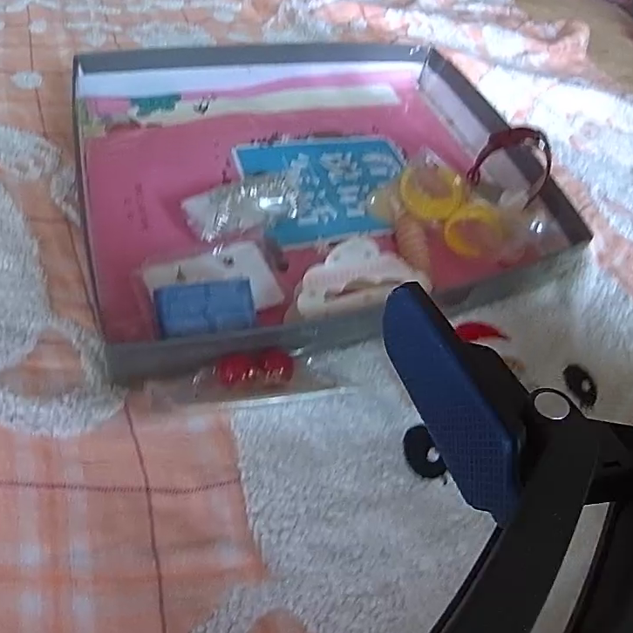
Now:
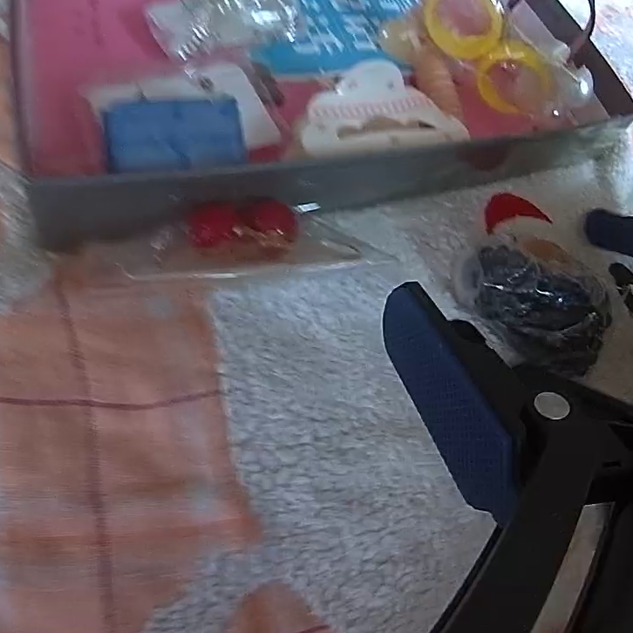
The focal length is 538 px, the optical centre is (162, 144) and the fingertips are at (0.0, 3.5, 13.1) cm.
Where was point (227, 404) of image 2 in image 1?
[245, 488]
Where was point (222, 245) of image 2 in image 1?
[240, 382]
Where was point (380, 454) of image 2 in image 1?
[356, 520]
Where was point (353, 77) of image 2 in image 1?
[338, 251]
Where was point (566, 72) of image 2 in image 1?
[519, 220]
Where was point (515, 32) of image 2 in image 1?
[480, 187]
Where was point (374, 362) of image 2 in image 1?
[352, 457]
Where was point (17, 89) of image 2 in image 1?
[87, 266]
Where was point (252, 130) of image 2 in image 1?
[262, 296]
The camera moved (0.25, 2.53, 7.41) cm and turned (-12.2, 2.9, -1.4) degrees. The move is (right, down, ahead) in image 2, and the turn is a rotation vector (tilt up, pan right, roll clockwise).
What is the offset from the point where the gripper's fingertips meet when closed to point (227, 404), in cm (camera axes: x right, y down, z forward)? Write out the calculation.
Match in image 1: (245, 488)
Lens distortion: too large to triangulate
Estimated depth ≈ 14.2 cm
Right of the camera ≈ 1.9 cm
Down from the camera ≈ 7.5 cm
From the fingertips = (right, down, depth) - fingertips = (1.9, 7.5, 14.2) - (0.0, 3.5, 13.1) = (1.9, 4.0, 1.1) cm
Is that point where the fingertips would close? no
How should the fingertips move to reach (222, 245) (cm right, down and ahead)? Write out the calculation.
Match in image 1: (240, 382)
Lens distortion: too large to triangulate
Estimated depth ≈ 15.8 cm
Right of the camera = (x - centre x) · depth / focal length = (222 - 162) · 15.8 / 538 = 1.8 cm
Down from the camera = (y - centre y) · depth / focal length = (245 - 144) · 15.8 / 538 = 3.0 cm
From the fingertips = (right, down, depth) - fingertips = (1.8, 3.0, 15.8) - (0.0, 3.5, 13.1) = (1.8, -0.5, 2.7) cm
Is that point where the fingertips would close? no
